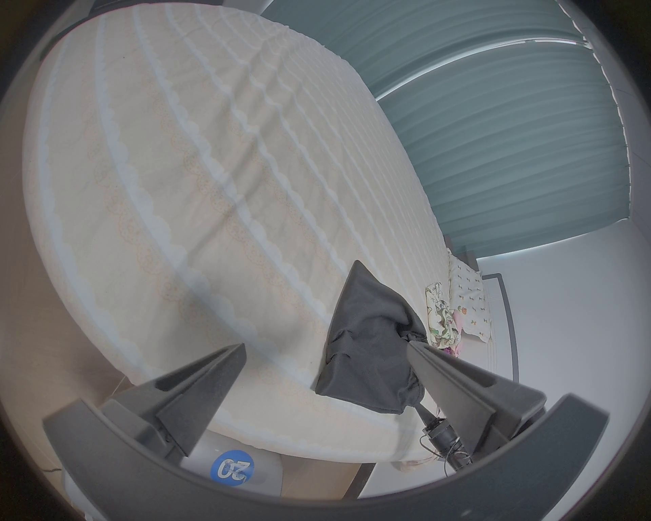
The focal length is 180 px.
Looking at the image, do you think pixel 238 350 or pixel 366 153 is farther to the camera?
pixel 366 153

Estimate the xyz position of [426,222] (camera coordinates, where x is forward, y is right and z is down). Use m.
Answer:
(0.877, 0.561, -0.212)

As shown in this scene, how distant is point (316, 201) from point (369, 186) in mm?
211

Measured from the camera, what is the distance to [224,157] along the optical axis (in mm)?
155

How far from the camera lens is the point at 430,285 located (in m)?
0.641

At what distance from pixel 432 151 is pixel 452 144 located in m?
0.174

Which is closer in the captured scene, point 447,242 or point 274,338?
point 274,338

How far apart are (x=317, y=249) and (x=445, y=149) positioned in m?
1.591

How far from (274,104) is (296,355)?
14.06 inches

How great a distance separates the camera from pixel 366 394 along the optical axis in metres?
0.210

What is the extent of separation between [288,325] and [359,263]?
156mm

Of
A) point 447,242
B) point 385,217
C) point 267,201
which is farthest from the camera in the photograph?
point 447,242

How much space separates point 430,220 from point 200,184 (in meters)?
1.168

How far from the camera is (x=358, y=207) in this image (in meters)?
0.333

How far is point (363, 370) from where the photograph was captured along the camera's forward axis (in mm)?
210

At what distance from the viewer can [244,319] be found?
0.144m

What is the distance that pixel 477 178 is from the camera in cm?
110.4

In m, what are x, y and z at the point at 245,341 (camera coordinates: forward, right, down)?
(0.139, -0.070, 0.071)

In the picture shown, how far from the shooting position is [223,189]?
0.151 meters

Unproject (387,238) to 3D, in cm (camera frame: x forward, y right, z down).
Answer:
(40.3, 14.7, -5.3)

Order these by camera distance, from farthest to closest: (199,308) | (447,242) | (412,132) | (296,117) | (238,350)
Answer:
(447,242), (412,132), (296,117), (199,308), (238,350)

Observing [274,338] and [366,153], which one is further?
[366,153]

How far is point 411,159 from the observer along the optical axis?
4.243 feet
